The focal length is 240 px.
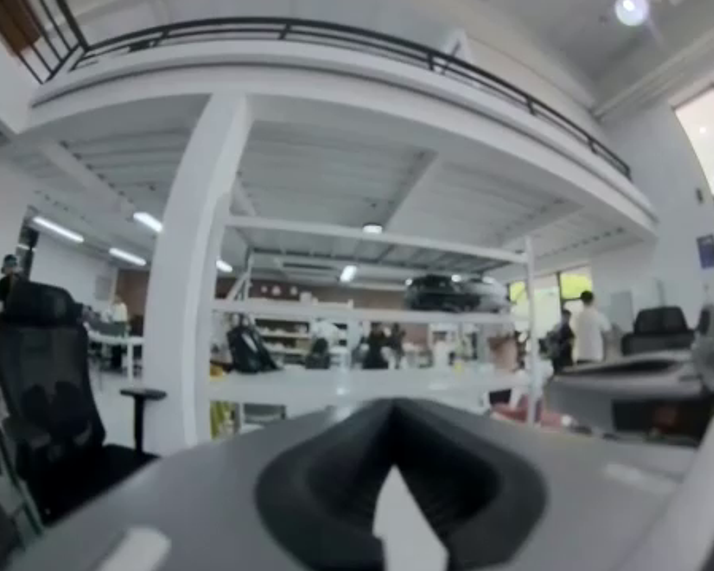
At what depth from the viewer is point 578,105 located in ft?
7.87

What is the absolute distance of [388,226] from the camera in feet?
9.88

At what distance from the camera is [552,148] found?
58.58 inches

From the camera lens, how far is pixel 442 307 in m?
1.26

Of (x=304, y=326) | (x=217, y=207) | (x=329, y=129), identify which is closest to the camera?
(x=217, y=207)

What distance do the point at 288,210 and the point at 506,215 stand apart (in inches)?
116.30

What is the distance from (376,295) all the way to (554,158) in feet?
14.73

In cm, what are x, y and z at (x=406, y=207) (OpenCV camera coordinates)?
(51.9, -84.4, 246.4)

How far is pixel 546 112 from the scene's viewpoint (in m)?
1.98

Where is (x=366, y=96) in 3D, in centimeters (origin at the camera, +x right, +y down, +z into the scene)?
(2.8, -115.5, 123.7)

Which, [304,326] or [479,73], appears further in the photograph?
[304,326]

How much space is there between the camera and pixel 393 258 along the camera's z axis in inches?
66.92

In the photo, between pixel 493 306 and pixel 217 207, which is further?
pixel 493 306

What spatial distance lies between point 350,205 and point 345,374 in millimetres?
2095

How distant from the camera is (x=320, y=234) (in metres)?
1.20

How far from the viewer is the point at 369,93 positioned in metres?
1.25

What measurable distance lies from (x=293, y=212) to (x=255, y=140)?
1353 millimetres

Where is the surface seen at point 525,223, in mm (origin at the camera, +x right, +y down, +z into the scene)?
(2356, -885, 2824)

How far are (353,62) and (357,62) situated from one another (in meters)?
0.02

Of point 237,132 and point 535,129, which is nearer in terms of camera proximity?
point 237,132

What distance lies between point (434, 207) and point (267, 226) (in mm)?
2300

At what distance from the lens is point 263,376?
139.1 cm

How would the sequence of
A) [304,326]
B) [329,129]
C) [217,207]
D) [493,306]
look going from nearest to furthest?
[217,207], [493,306], [329,129], [304,326]
